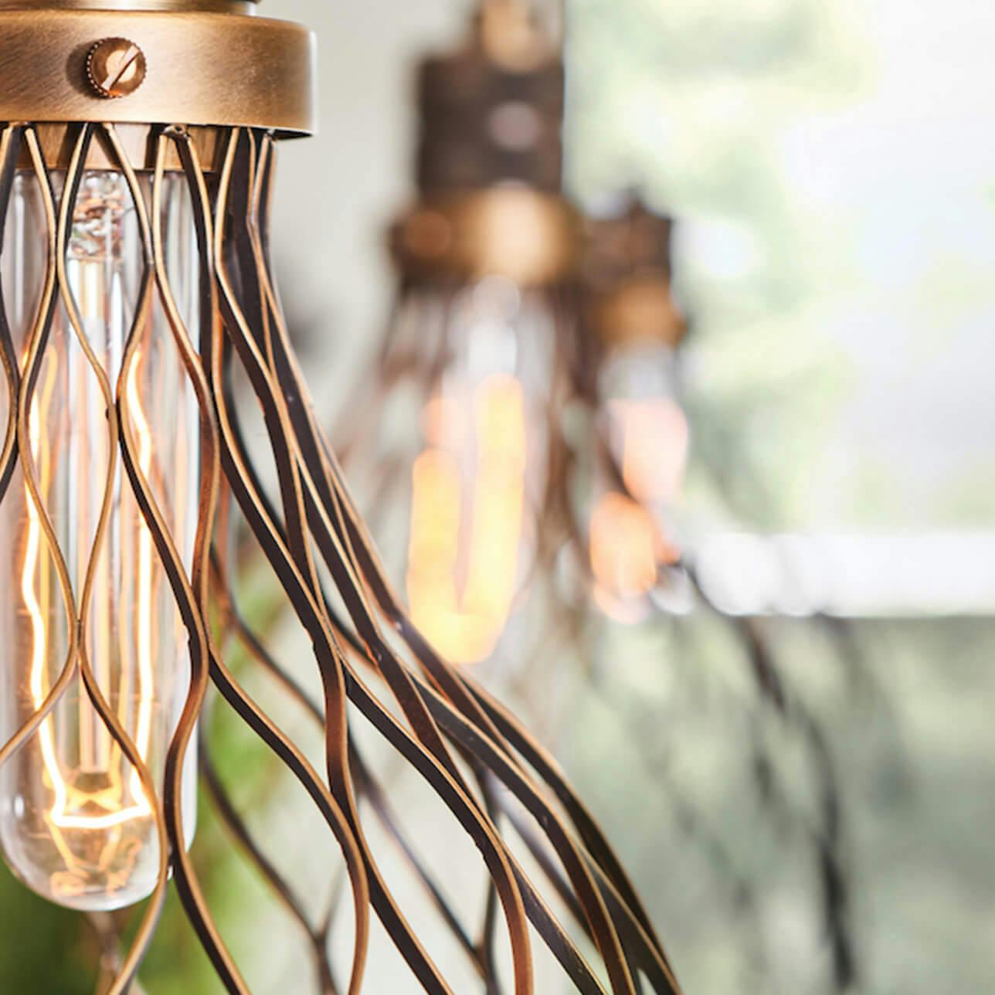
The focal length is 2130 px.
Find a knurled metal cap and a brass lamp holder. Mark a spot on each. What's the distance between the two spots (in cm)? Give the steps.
Knurled metal cap: at (488, 123), depth ≈ 59.5 cm
Brass lamp holder: at (490, 157), depth ≈ 59.2 cm
Offset in the image plane ≈ 1.0 cm
Depth offset = 59.5 - 59.2 = 0.3 cm
Distance = √(offset in the image plane² + depth offset²) = √(1.0² + 0.3²) = 1.0 cm
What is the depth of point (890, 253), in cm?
79.3
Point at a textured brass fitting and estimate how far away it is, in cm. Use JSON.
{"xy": [62, 83], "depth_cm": 36.0}
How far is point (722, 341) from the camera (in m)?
0.81
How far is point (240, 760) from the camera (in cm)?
71.6
